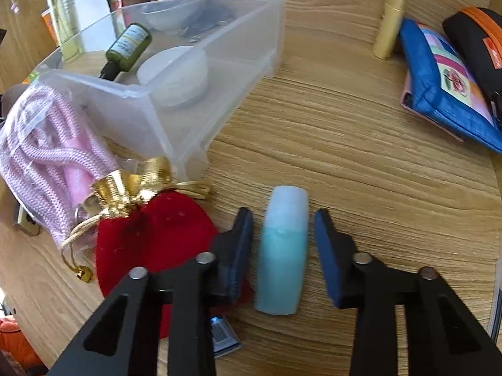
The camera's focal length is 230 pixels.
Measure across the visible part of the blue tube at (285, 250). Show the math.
True size ≈ 2.5 cm
Endpoints: (259, 246), (308, 255)
Apparent size = √((308 - 259)² + (255 - 246)²) = 50 px
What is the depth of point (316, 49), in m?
0.27
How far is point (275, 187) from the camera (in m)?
0.14
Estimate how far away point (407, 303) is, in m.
0.06
